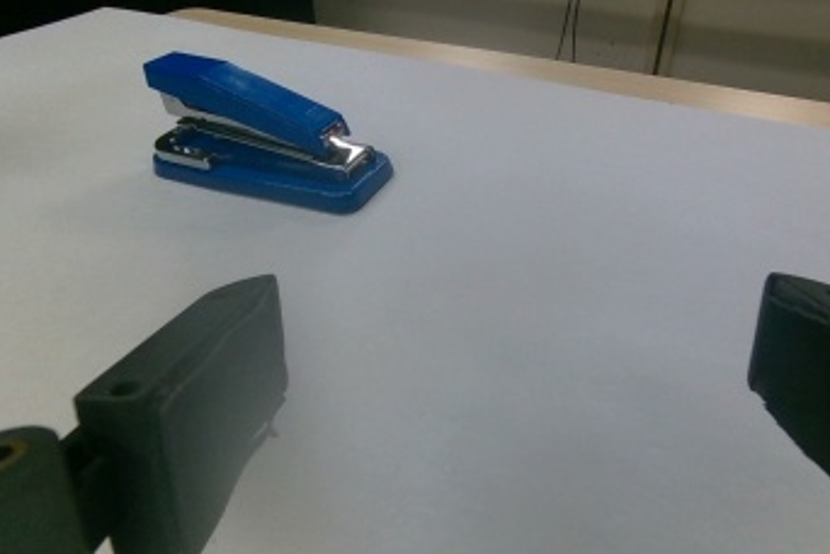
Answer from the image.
- How much jaw opening does the blue stapler require? (in cm) Reply in plain English.
- Edge to edge, the blue stapler spans 5.9 centimetres.
- Roughly how long would you say the blue stapler is? (in cm) Reply in plain English.
- Along its longest axis, the blue stapler measures 12.5 centimetres.
